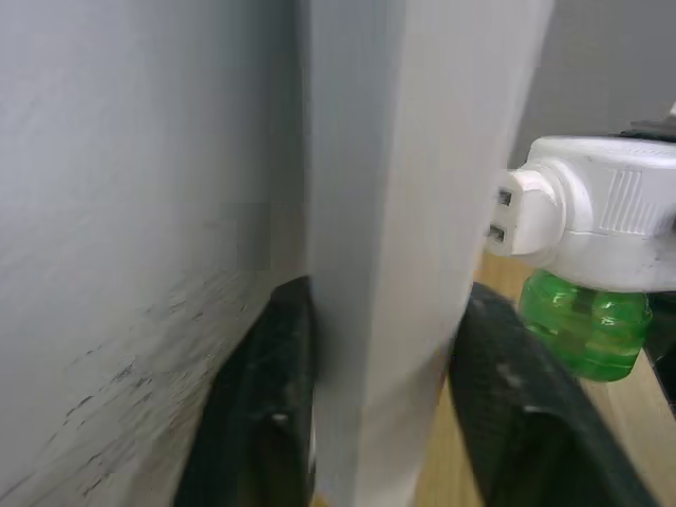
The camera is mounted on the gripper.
Q1. Find which of the spot at (396, 418) and the power strip near (412, 211) lies farther from the camera.
A1. the spot at (396, 418)

Q2. Tell me the distance from the camera to the spot at (471, 244).
A2. ~0.068 m

Q3. What's the z-distance of the spot at (417, 418) from the camera?
A3. ~0.087 m

Q4. What's the depth to the spot at (427, 173)?
A4. ~0.061 m

Q5. depth of the spot at (482, 335)
A5. ~0.070 m

Q6. In this picture, how far from the camera is the spot at (415, 297)?
A6. ~0.070 m

